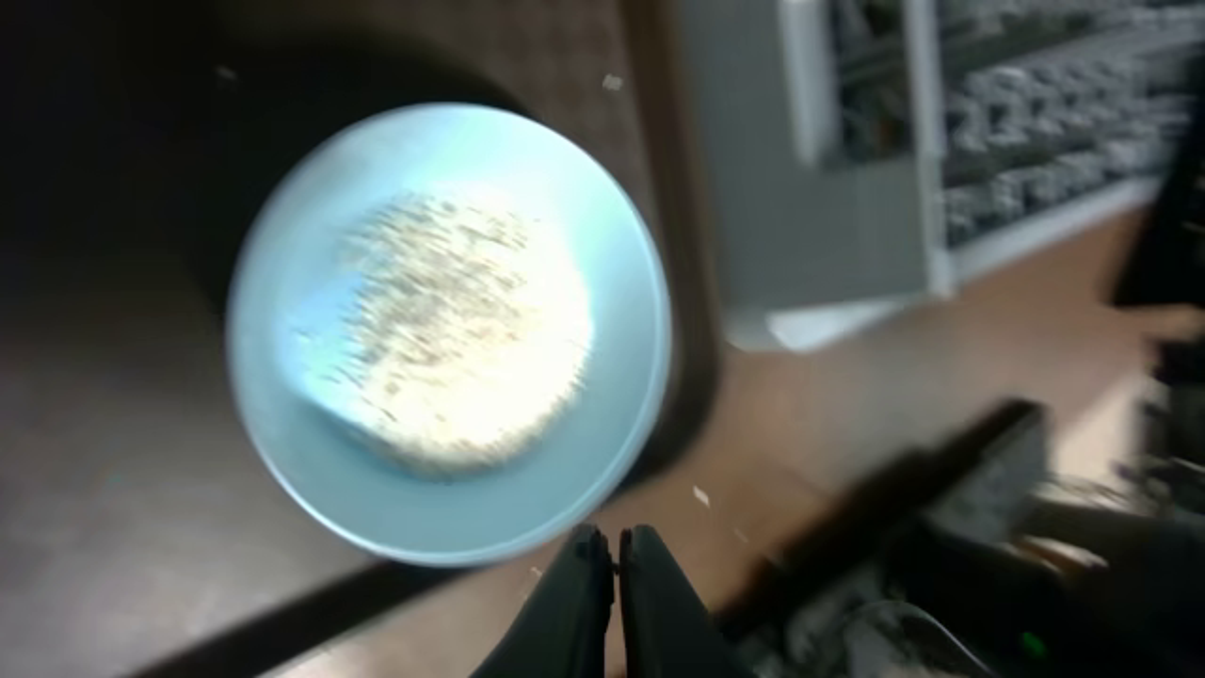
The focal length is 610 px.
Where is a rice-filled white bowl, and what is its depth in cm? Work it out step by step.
Location: (433, 149)
Endpoints: (347, 538), (550, 130)
Apparent size = √((550 - 347)² + (538 - 130)²) = 456 px
Actual size ≈ 11.7 cm
Depth = focal length × actual size / apparent size = 610 × 11.7 / 456 = 15.7 cm
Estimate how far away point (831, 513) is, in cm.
33.5
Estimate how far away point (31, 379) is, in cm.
14.6
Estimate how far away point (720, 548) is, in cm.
28.8
